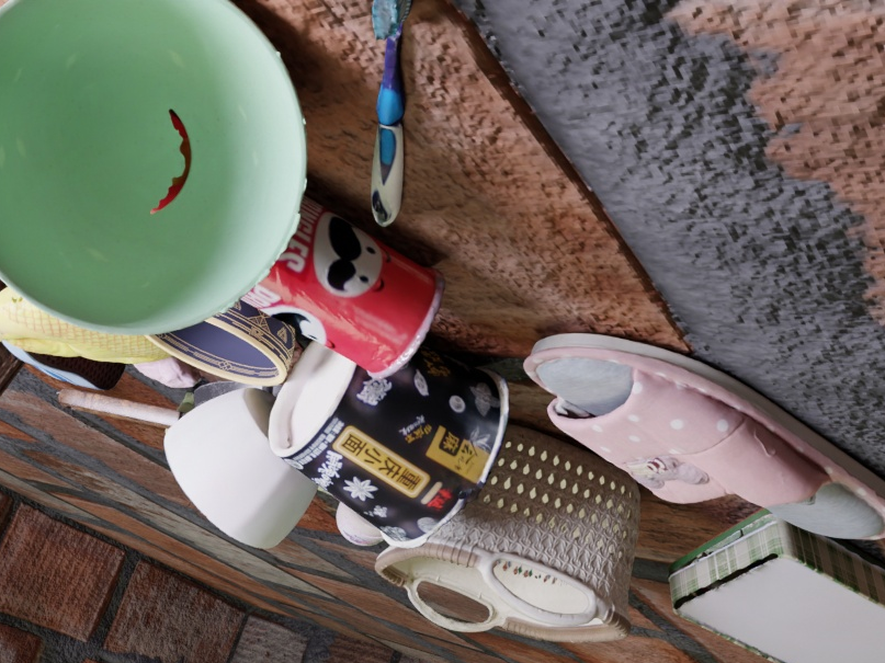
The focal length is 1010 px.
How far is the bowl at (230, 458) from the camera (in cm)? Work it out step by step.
Edges: (206, 399), (277, 544)
True span ~ 11.6 cm
Apparent span = sqrt((277 - 206)**2 + (544 - 399)**2) = 161 px
Depth = focal length * true span / apparent span = 1010 * 11.6 / 161 = 72.8 cm
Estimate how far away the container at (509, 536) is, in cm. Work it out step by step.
Edges: (375, 562), (633, 562)
True span ~ 21.6 cm
Apparent span = 633 - 375 = 258 px
Depth = focal length * true span / apparent span = 1010 * 21.6 / 258 = 84.6 cm
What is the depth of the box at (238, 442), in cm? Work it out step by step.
Edges: (177, 483), (315, 483)
True span ~ 13.9 cm
Apparent span = 315 - 177 = 138 px
Depth = focal length * true span / apparent span = 1010 * 13.9 / 138 = 101.7 cm
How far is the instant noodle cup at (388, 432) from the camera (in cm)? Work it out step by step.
Edges: (268, 432), (505, 432)
True span ~ 15.7 cm
Apparent span = 505 - 268 = 237 px
Depth = focal length * true span / apparent span = 1010 * 15.7 / 237 = 66.9 cm
